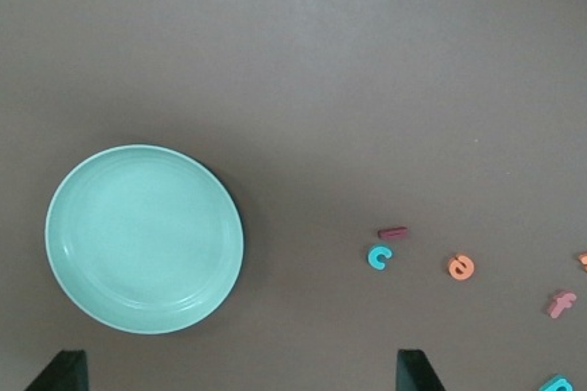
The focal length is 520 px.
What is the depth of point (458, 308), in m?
0.555
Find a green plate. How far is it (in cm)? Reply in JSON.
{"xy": [142, 225], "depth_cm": 53.7}
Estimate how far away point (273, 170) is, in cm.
53.0
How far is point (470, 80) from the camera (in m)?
0.510
